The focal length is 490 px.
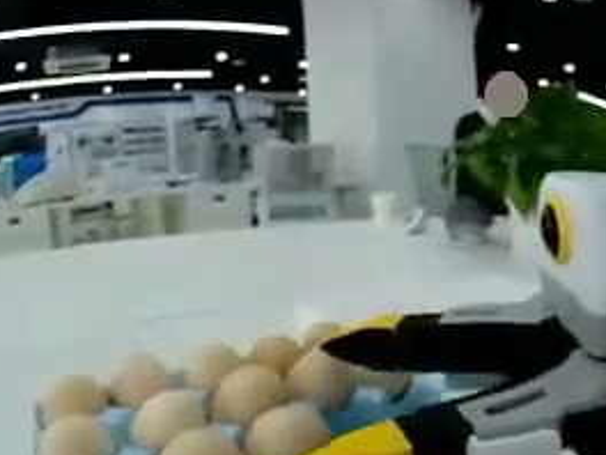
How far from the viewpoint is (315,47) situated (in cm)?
426.2

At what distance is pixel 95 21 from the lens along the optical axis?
15.692 ft

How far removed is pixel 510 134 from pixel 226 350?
76.1 cm

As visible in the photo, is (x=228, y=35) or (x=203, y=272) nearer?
(x=203, y=272)

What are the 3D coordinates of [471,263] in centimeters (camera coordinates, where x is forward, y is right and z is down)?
(85.1, 30.8, 5.6)

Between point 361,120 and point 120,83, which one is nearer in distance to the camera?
point 361,120

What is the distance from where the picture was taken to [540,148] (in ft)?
2.57

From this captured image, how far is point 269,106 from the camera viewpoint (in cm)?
640.8

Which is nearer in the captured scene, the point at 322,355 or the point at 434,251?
the point at 322,355

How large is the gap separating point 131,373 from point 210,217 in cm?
270.7

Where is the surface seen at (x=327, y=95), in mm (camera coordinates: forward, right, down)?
(4190, 229, -1164)

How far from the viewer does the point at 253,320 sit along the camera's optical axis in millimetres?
532

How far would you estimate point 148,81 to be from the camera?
234.08 inches

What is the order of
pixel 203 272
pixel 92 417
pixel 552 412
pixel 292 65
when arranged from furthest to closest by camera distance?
1. pixel 292 65
2. pixel 203 272
3. pixel 92 417
4. pixel 552 412

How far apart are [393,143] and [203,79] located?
3414 millimetres

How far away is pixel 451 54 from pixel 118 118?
13.581 feet

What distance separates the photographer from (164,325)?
51.6 centimetres

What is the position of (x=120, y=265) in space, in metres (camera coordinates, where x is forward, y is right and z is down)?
(0.828, -0.325, 0.062)

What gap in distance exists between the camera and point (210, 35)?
5.77 m

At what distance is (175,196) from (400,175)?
1713 millimetres

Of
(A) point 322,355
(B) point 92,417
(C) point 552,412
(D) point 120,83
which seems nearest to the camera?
(C) point 552,412

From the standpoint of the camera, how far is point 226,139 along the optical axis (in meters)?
3.75

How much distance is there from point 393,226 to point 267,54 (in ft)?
18.19
